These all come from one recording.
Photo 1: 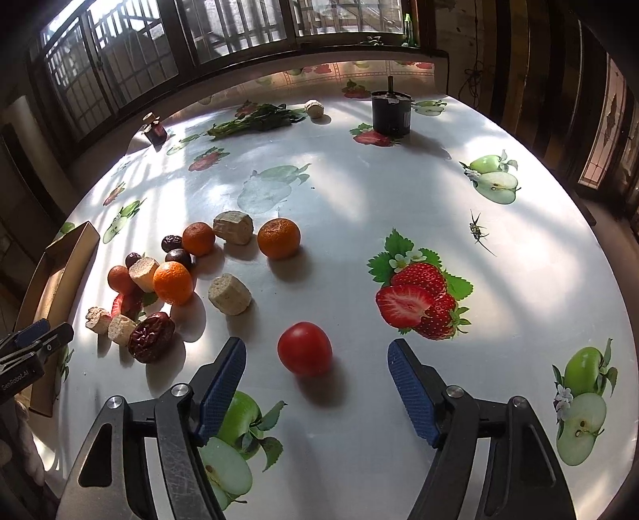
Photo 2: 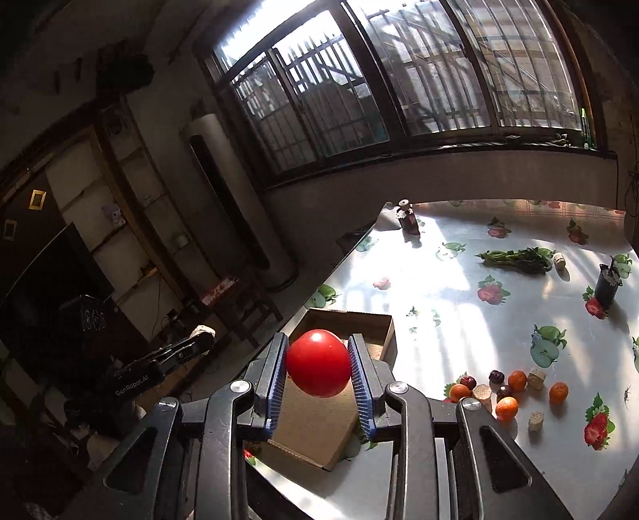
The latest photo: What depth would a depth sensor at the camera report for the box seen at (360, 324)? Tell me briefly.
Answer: About 50.0 centimetres from the camera.
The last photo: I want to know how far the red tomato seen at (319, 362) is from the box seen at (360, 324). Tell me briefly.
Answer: They're about 41.3 centimetres apart.
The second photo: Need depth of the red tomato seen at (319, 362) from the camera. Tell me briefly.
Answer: The depth is 10.2 centimetres.
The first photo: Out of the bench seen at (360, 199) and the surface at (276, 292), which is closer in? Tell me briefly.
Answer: I'd say the surface at (276, 292).
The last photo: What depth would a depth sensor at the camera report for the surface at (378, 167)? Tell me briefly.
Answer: Maybe 138.5 centimetres.
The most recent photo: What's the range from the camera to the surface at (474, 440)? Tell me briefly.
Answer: The depth is 4.8 centimetres.
